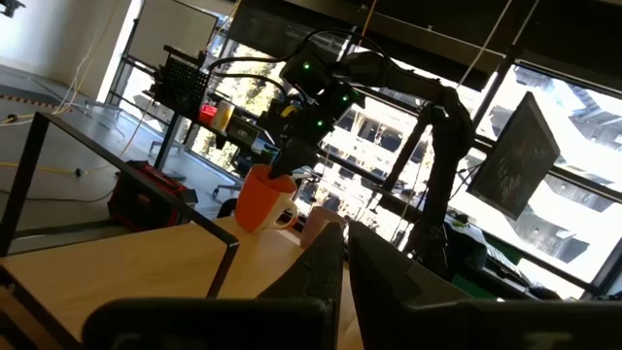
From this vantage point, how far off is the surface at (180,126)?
about 115.9 in

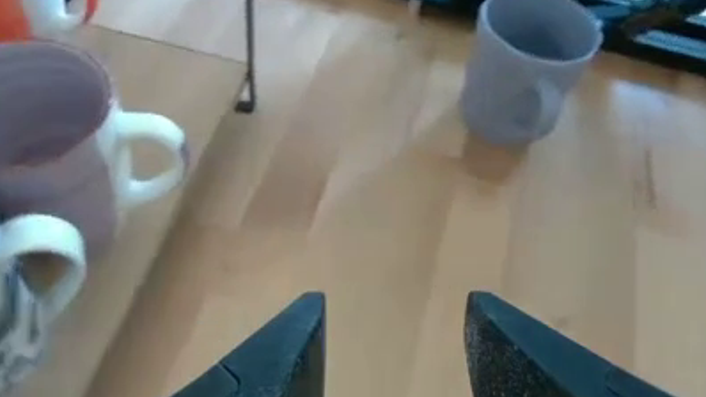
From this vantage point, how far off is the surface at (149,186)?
about 12.8 in

